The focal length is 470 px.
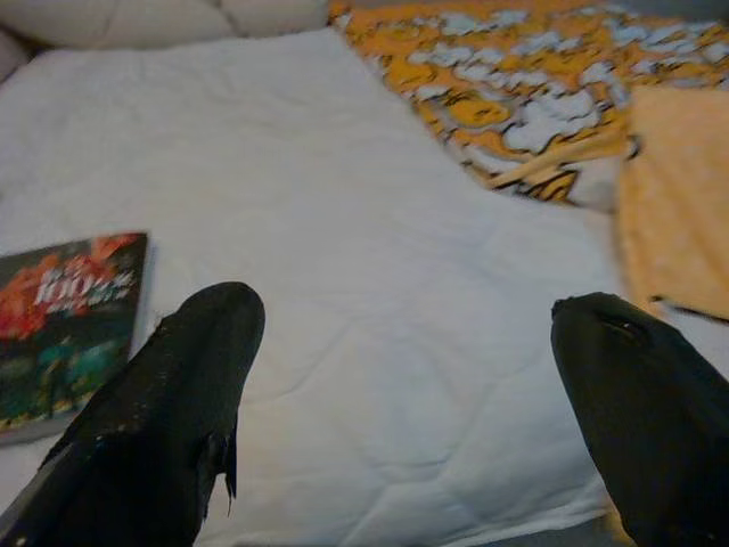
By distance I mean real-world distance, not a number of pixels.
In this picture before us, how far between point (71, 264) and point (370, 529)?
342 mm

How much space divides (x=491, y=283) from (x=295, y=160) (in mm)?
326

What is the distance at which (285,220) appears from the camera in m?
0.51

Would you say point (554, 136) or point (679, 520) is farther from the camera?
point (554, 136)

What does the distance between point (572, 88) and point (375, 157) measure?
15.50 inches

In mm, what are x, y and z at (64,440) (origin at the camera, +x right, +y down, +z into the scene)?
(-38, 20, 58)

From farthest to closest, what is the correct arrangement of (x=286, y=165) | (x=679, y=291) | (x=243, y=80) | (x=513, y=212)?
(x=243, y=80) > (x=286, y=165) > (x=513, y=212) > (x=679, y=291)

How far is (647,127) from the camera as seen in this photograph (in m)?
0.49

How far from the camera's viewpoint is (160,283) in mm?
425

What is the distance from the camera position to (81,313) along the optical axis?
0.38 meters

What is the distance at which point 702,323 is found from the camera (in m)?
0.39

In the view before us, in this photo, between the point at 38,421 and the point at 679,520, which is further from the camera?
the point at 38,421

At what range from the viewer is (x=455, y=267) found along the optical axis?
0.45m

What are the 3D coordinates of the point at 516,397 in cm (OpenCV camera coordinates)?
(11.2, 9.0, 35.8)

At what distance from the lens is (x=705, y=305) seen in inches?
15.67

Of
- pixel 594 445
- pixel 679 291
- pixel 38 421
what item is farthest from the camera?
pixel 679 291

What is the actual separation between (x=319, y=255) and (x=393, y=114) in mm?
365

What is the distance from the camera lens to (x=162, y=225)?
499mm

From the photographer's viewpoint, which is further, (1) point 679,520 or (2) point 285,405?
(2) point 285,405

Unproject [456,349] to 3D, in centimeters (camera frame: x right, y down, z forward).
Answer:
(6.9, 5.7, 38.0)

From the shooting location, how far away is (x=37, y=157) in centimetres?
62.5

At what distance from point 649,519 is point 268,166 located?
592 millimetres

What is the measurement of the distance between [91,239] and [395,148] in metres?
0.38
